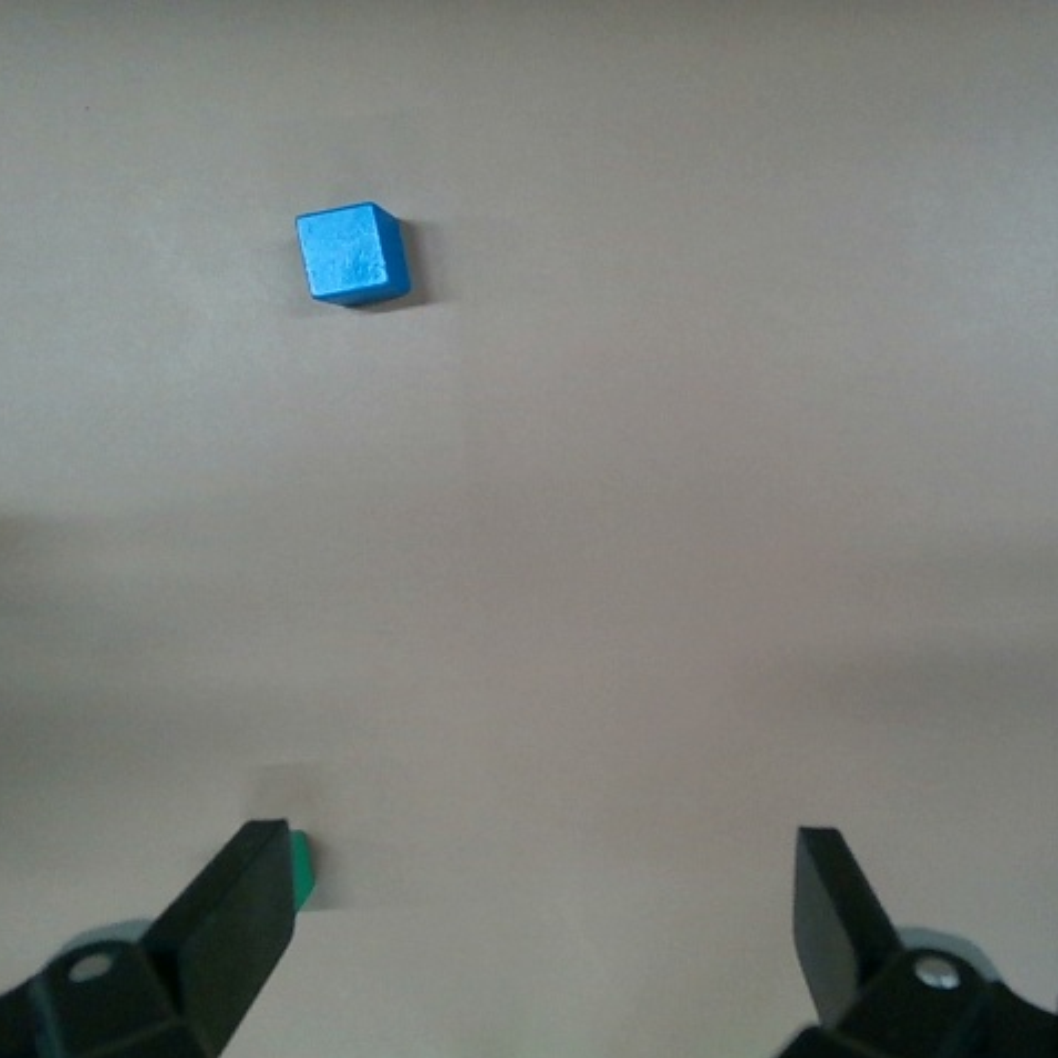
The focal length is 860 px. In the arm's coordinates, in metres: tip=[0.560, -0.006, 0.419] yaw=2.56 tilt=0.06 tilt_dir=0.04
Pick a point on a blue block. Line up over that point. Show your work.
Blue block: at (353, 253)
Going straight down, the gripper lands at: (617, 530)
Error right in the image ≈ -0.152 m
Error up in the image ≈ 0.174 m
Image right, in the arm's axes = (cos(yaw), sin(yaw)) = (cos(2.56), sin(2.56)) = (-0.836, 0.549)
Image up, in the arm's axes = (-sin(yaw), cos(yaw)) = (-0.549, -0.836)
Move = error right × image right + error up × image up = -0.152 × (-0.836, 0.549) + 0.174 × (-0.549, -0.836) = (0.032, -0.229) m
New position = tip + move = (0.560, -0.006) + (0.032, -0.229) = (0.592, -0.235) m
Length of the move = √(0.032² + (-0.229)²) = 0.231 m
Lined up already (within 0.02 m)? 0.231 ≥ 0.02, so no
